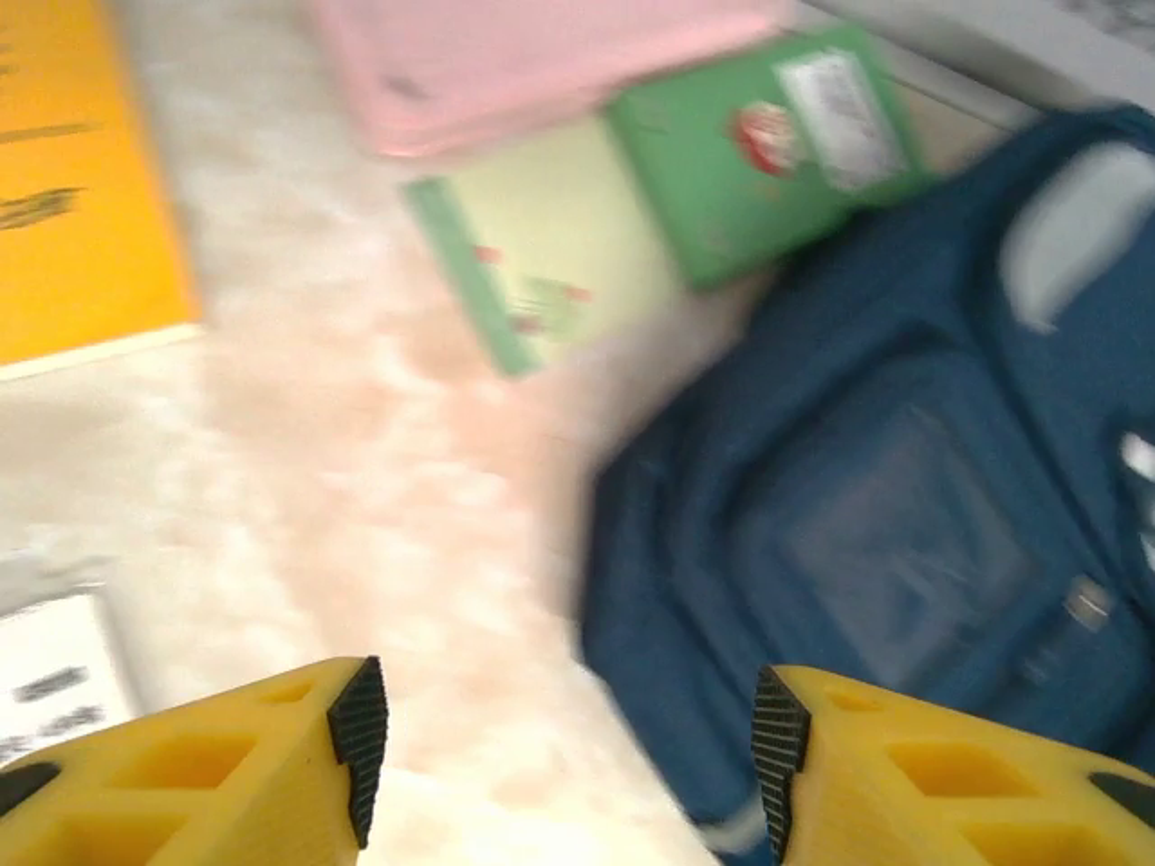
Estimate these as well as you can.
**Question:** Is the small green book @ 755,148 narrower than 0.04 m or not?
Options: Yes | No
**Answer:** No

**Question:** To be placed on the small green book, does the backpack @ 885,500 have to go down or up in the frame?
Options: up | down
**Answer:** up

